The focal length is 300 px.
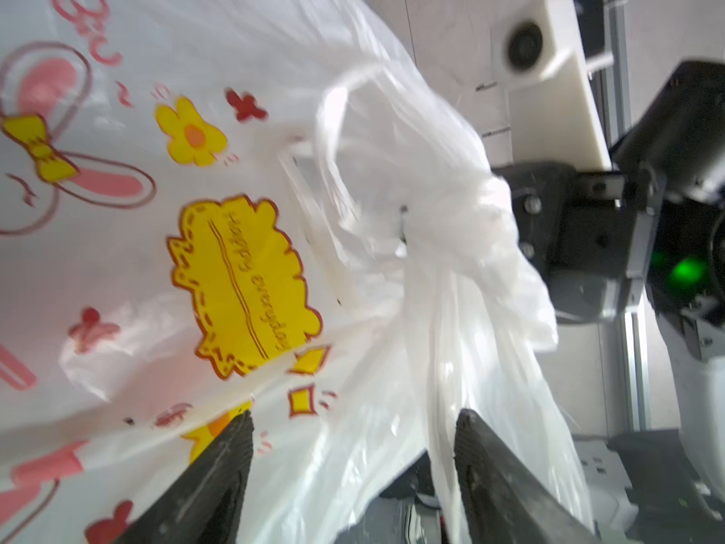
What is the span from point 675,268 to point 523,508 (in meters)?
0.222

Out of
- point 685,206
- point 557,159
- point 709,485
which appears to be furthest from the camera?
point 709,485

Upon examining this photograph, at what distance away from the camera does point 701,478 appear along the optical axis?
297 mm

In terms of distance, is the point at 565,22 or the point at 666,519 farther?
the point at 666,519

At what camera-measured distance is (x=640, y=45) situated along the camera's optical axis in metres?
0.467

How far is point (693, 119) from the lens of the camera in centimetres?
16.9

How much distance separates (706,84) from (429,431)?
8.76 inches

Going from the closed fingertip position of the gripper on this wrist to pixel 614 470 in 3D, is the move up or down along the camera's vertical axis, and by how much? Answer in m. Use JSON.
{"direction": "down", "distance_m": 0.145}

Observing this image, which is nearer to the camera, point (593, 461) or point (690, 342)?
point (690, 342)

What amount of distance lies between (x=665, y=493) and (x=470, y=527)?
1.160 feet

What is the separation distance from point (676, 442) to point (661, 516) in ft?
0.237

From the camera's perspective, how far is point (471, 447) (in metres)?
0.086

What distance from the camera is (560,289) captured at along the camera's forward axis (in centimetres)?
15.3

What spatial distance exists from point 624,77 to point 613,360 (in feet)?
1.526

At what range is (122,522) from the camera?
0.426 feet

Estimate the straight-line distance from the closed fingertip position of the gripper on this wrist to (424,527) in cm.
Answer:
87.7

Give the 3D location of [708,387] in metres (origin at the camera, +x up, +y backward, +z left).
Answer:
(-0.082, -0.242, -0.263)

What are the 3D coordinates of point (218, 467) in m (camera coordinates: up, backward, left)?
(-0.043, -0.072, 0.034)

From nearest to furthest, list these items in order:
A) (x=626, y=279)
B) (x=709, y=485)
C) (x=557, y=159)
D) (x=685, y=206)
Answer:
(x=626, y=279), (x=557, y=159), (x=685, y=206), (x=709, y=485)

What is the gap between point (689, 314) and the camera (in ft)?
0.676

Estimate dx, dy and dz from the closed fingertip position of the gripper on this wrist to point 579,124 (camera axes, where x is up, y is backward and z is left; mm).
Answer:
(117, -56, -111)

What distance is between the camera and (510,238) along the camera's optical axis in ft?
0.339

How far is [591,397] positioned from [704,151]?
62.2 centimetres

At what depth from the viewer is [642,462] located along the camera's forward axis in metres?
0.326

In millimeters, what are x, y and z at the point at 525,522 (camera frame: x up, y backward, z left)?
(-47, -63, -32)

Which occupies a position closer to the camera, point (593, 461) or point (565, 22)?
point (565, 22)
